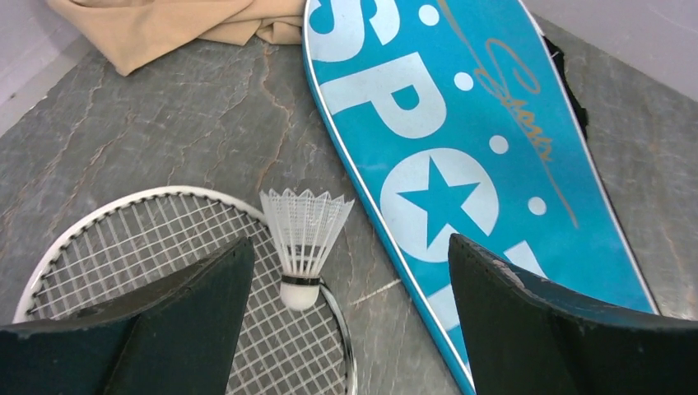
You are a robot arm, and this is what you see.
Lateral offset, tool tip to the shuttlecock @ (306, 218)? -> 28 mm left
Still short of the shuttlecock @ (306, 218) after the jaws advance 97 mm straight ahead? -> no
